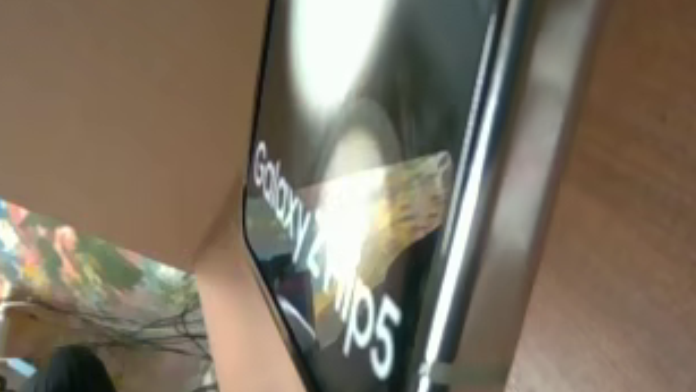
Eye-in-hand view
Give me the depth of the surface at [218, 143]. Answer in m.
0.906 m

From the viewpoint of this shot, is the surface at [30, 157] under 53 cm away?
nope

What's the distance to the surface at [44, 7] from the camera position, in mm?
786 mm

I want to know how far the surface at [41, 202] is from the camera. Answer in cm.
86.3 cm

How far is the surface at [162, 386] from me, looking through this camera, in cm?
249.0 cm

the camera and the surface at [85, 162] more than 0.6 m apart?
yep

